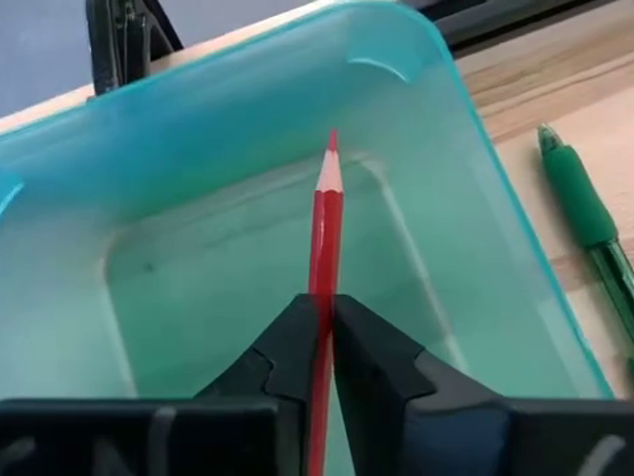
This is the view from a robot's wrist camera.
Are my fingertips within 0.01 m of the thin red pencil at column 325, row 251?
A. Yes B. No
B.
